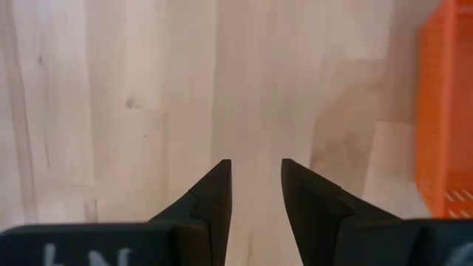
Which way should the end effector shift to line up with the orange basket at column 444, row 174, left or right? Answer: right
what's the forward distance to the orange basket from the fingertips along the gripper's axis
[inches] Just the number. Answer: 1.1
